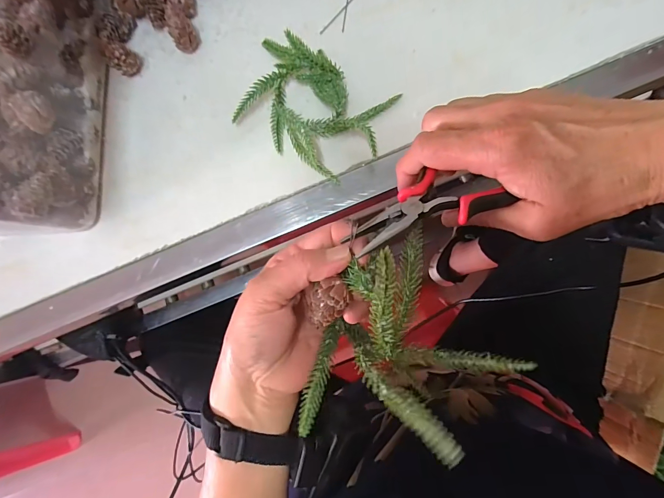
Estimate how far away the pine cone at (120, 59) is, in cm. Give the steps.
Endpoints: (101, 43), (139, 72)
Actual span ≈ 4.4 cm
Span in pixels = √((139 − 101)² + (72 − 43)²) = 48 px
Focal length ≈ 350 px
Depth = focal length × actual span / span in pixels = 350 × 4.4 / 48 = 32.1 cm
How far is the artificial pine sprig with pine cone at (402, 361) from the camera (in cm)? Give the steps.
Endpoints: (419, 225), (421, 440)
Actual span ≈ 12.3 cm
Span in pixels = √((421 − 419)² + (440 − 225)²) = 215 px
Depth = focal length × actual span / span in pixels = 350 × 12.3 / 215 = 20.0 cm
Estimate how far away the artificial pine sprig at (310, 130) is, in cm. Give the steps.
Endpoints: (253, 83), (377, 155)
Actual span ≈ 12.0 cm
Span in pixels = √((377 − 253)² + (155 − 83)²) = 143 px
Depth = focal length × actual span / span in pixels = 350 × 12.0 / 143 = 29.4 cm
